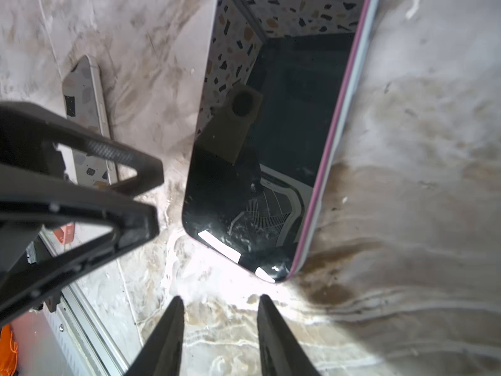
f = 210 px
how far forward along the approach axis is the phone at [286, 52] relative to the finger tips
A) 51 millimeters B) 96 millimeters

A

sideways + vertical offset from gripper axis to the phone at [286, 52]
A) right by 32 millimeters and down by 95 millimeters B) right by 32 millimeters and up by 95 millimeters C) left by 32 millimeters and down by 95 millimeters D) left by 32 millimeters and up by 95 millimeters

B

